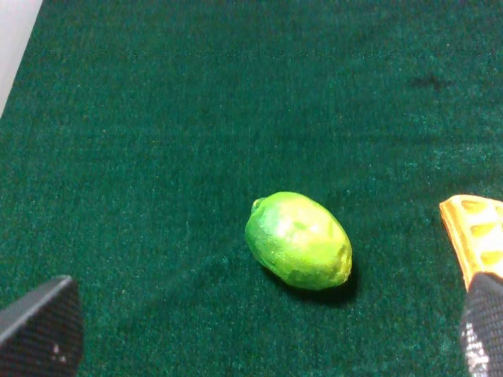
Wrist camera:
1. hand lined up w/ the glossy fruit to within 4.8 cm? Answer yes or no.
no
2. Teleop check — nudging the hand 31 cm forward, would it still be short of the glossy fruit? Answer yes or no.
no
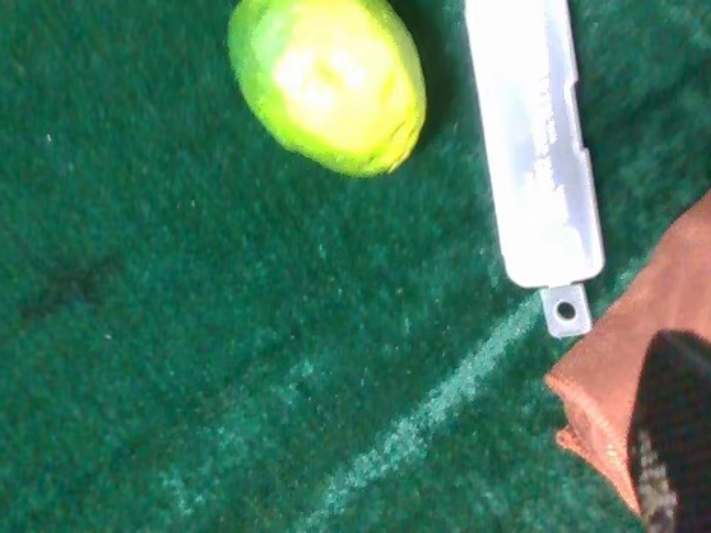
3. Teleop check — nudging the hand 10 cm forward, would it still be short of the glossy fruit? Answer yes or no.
yes
